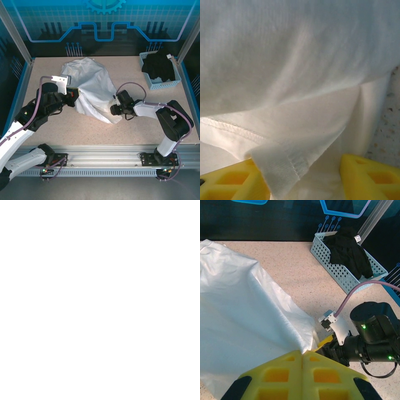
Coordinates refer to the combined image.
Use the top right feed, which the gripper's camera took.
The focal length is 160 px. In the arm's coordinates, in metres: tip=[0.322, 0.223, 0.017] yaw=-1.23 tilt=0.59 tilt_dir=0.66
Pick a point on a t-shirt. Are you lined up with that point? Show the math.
T-shirt: pixel (296, 62)
Where the gripper would land: (307, 162)
Gap right in the image ≈ -0.005 m
Gap up in the image ≈ 0.057 m
Image right, in the arm's axes = (cos(yaw), sin(yaw)) = (cos(-1.23), sin(-1.23)) = (0.334, -0.942)
Image up, in the arm's axes = (-sin(yaw), cos(yaw)) = (0.942, 0.334)
Move = gap right * image right + gap up * image up = -0.005 * (0.334, -0.942) + 0.057 * (0.942, 0.334) = (0.052, 0.024) m
Goal = tip + move = (0.322, 0.223) + (0.052, 0.024) = (0.374, 0.247) m
Length of the move = sqrt(0.052^2 + 0.024^2) = 0.057 m
Lined up (within 0.02 m)? 0.057 >= 0.02, so no
